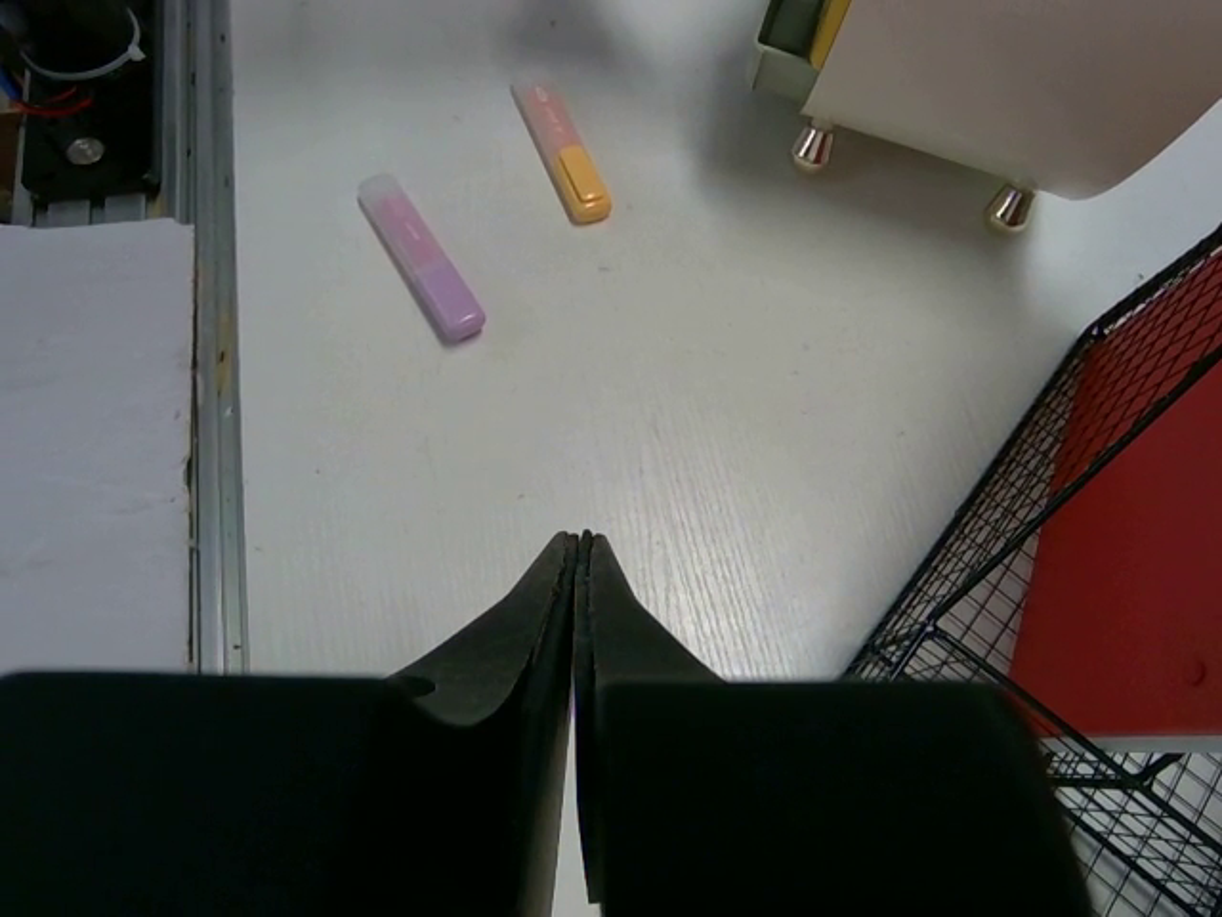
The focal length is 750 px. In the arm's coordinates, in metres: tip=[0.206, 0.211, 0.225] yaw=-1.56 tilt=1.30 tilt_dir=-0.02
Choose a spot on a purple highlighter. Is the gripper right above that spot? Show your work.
Purple highlighter: at (440, 287)
Where the gripper would land: (555, 689)
Gap right in the picture ≈ -0.069 m
Gap up in the picture ≈ 0.204 m
Picture right, in the arm's axes = (cos(yaw), sin(yaw)) = (cos(-1.56), sin(-1.56)) = (0.011, -1.000)
Picture up, in the arm's axes = (-sin(yaw), cos(yaw)) = (1.000, 0.011)
Move = gap right × picture right + gap up × picture up = -0.069 × (0.011, -1.000) + 0.204 × (1.000, 0.011) = (0.203, 0.071) m
New position = tip + move = (0.206, 0.211) + (0.203, 0.071) = (0.409, 0.282) m
Length of the move = √(0.203² + 0.071²) = 0.215 m
Lined up (within 0.02 m)? 0.215 ≥ 0.02, so no
